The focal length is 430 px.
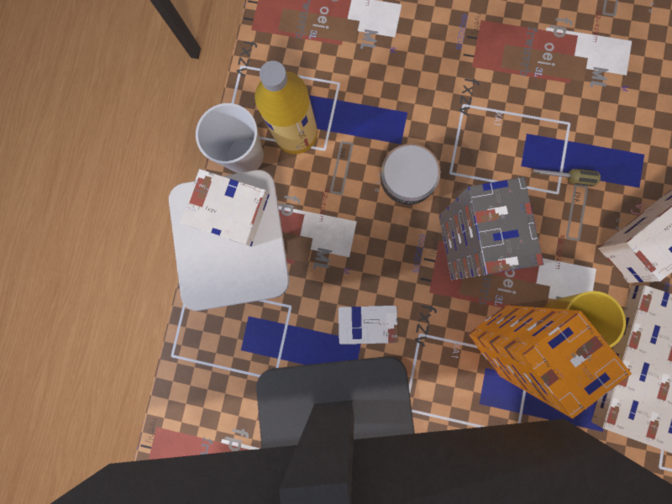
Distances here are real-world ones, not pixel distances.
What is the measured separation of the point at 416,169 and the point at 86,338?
152.5 centimetres

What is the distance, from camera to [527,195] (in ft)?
1.51

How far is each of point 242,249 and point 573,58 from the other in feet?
1.88

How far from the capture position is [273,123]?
54.9 cm

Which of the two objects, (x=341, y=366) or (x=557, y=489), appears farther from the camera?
(x=341, y=366)

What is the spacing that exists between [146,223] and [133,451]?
33.33 inches

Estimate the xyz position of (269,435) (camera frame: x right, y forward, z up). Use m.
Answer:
(-0.096, 0.611, -0.263)

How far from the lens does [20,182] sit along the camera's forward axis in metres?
1.69

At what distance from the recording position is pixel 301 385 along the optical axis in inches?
24.25

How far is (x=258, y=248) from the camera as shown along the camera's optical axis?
533 millimetres

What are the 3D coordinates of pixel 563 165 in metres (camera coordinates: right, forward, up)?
(0.339, 0.637, 0.130)

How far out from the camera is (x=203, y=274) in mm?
533

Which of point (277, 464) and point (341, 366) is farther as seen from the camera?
point (341, 366)

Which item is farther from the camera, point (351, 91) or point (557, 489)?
point (351, 91)

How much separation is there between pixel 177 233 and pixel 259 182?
12.2 cm

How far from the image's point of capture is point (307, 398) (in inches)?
24.15

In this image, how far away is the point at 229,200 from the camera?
0.51 meters
